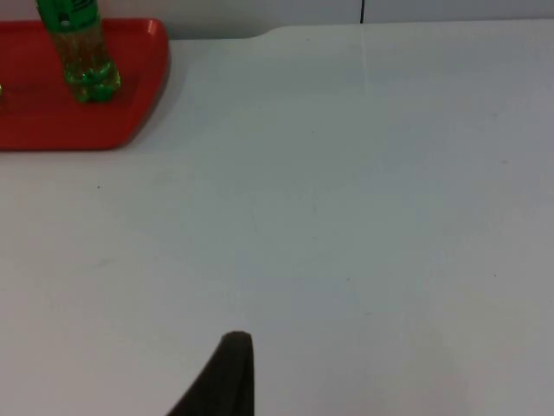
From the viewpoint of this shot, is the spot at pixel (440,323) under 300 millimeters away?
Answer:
Nope
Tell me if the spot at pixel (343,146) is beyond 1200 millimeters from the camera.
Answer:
Nope
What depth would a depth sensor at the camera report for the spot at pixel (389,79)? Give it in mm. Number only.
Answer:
640
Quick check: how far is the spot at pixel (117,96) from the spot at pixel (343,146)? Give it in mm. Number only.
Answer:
280
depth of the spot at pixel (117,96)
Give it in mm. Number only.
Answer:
636
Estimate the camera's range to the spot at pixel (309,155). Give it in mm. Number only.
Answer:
562
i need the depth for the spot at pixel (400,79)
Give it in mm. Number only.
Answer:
637
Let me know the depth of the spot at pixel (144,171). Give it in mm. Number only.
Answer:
558
